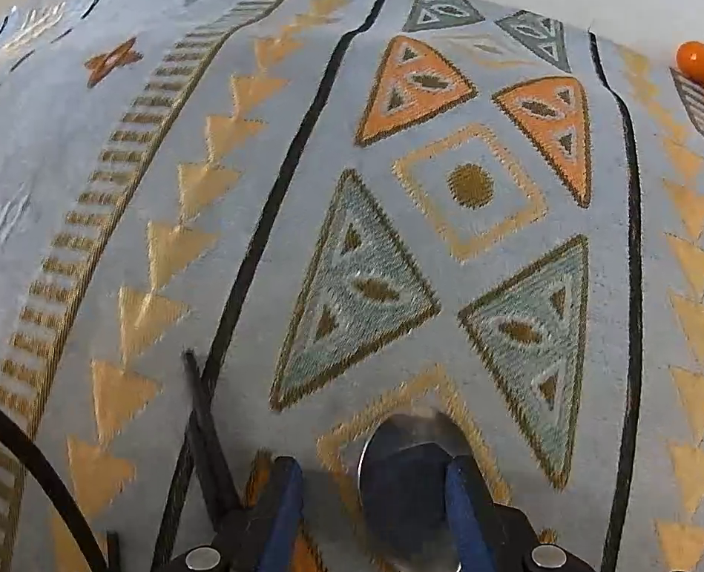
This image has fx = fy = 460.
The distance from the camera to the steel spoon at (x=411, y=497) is 116 millimeters.
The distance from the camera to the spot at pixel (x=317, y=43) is 200 millimeters.
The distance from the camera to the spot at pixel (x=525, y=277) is 145 millimeters.
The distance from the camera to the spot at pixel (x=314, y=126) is 175 millimeters.
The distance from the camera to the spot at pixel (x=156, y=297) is 145 millimeters.
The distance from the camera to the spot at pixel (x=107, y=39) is 227 millimeters.
